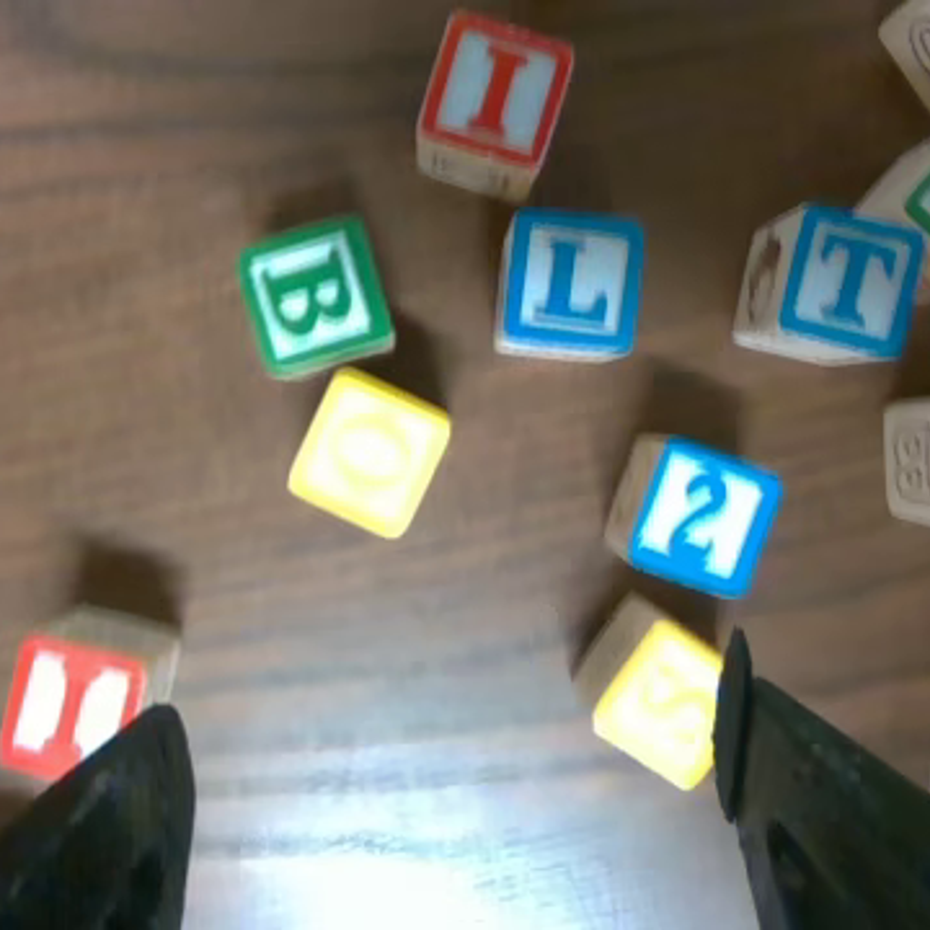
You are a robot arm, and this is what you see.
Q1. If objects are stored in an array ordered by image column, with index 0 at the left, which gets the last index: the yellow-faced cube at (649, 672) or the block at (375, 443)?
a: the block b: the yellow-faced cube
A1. b

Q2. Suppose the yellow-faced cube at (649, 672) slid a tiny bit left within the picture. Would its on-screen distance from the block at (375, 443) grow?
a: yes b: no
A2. b

